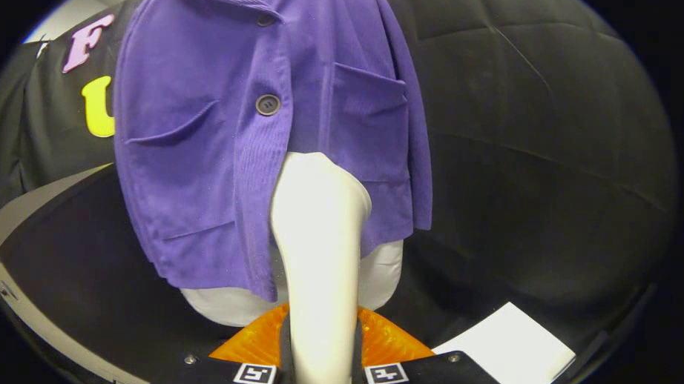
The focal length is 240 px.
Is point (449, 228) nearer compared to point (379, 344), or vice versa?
point (379, 344)

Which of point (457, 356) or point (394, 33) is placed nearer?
point (457, 356)

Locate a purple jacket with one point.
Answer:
(255, 140)

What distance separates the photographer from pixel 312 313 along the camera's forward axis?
104mm

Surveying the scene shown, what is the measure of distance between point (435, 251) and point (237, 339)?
0.72 meters

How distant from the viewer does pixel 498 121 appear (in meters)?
0.48

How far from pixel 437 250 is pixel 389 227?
0.56 m

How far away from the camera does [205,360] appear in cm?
5.7

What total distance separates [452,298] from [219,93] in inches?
32.50

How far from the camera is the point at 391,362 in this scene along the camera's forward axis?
0.07m

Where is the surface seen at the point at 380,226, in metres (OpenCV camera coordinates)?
(0.036, 0.037, 0.224)

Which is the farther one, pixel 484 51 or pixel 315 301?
pixel 484 51

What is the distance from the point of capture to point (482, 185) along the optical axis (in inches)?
22.14

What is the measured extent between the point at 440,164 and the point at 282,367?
28.95 inches

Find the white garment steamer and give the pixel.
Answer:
(318, 236)

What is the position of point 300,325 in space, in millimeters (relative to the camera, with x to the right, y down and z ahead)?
(-19, 75, 102)

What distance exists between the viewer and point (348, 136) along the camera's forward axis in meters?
0.19

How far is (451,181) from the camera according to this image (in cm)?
66.8

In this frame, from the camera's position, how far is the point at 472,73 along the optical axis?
51.2 cm
